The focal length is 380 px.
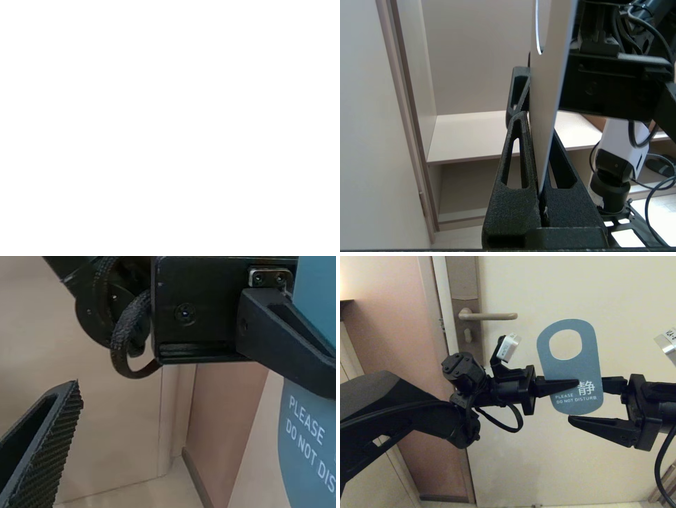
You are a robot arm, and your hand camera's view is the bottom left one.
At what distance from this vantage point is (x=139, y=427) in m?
0.978

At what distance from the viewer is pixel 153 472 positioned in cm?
111.8

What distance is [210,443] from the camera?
37.25 inches

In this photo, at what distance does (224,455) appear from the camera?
2.812ft

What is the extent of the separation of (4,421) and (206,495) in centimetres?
55.0

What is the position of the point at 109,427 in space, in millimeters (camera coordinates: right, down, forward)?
(-145, 114, 939)

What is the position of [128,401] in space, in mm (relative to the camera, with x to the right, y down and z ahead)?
(-93, 48, 907)

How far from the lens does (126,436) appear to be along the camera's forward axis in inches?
38.74

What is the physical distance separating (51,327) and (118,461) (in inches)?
18.02

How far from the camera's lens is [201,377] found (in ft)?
3.119

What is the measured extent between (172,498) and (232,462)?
0.316 metres

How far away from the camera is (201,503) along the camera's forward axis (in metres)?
1.037

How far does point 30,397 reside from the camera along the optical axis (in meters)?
0.803

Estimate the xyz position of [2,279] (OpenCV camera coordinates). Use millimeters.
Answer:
(-264, -161, 637)

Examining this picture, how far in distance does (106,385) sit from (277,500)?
0.444 metres

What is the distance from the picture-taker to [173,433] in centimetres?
109.3
